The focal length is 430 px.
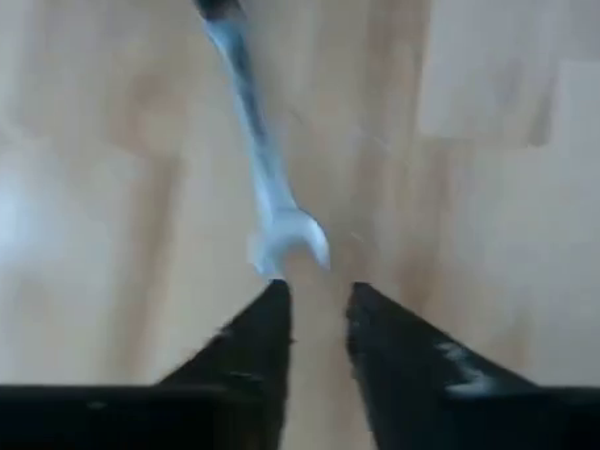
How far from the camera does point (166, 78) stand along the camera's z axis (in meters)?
0.186

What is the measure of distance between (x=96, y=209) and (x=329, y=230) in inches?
4.09

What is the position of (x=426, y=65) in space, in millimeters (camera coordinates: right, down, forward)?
(46, -59, 159)

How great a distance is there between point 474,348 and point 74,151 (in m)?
0.184

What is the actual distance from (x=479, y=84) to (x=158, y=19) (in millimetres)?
141

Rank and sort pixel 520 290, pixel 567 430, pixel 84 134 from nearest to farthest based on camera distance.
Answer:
pixel 567 430 < pixel 520 290 < pixel 84 134

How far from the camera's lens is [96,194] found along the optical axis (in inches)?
7.28

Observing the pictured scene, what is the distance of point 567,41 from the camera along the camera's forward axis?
15.0 cm

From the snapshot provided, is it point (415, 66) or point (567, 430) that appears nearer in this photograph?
point (567, 430)

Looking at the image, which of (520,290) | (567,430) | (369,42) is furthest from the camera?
(369,42)

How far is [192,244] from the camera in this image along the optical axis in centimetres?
17.0

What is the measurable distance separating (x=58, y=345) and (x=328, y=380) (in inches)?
4.60

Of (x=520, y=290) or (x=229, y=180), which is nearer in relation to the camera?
(x=520, y=290)

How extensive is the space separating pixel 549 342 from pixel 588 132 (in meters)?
0.070

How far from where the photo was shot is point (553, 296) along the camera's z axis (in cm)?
13.8

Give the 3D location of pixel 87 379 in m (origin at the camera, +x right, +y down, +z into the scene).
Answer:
(-0.088, 0.064, 0.171)

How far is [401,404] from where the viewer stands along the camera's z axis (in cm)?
7.1

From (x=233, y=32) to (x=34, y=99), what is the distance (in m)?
0.106

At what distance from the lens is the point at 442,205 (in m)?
0.150

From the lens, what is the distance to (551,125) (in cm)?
14.6

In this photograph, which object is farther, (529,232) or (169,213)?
(169,213)

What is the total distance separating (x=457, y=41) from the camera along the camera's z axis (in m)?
0.158

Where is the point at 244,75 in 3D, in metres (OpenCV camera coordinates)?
(-0.024, -0.062, 0.176)
